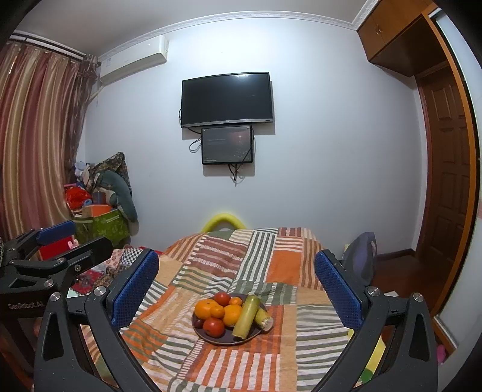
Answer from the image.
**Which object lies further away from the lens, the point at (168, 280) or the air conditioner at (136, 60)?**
air conditioner at (136, 60)

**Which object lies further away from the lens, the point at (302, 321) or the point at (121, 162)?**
point at (121, 162)

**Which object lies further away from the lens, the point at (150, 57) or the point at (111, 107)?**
point at (111, 107)

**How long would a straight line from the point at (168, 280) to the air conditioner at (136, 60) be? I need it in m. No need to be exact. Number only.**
1.9

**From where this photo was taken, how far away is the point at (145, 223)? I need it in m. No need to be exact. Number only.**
1.7

